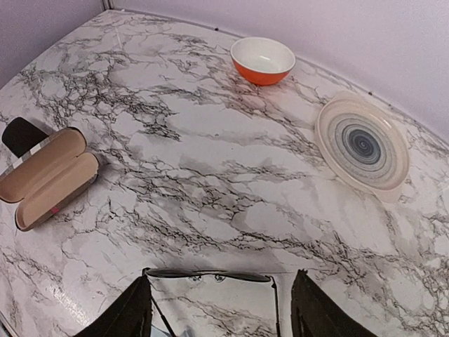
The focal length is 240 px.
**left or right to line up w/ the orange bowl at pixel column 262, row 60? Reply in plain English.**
Confirmed: right.

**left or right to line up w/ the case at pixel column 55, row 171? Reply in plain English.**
Confirmed: left.

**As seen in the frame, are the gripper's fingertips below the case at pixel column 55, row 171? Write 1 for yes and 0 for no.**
1.

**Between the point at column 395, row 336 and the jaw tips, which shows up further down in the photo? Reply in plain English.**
The point at column 395, row 336 is further down in the photo.

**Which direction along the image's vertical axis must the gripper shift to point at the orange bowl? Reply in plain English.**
That's a move up.

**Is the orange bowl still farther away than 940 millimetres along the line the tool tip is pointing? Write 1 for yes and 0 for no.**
0

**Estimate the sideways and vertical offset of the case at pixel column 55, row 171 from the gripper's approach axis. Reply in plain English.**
Go 242 millimetres left and 51 millimetres down.

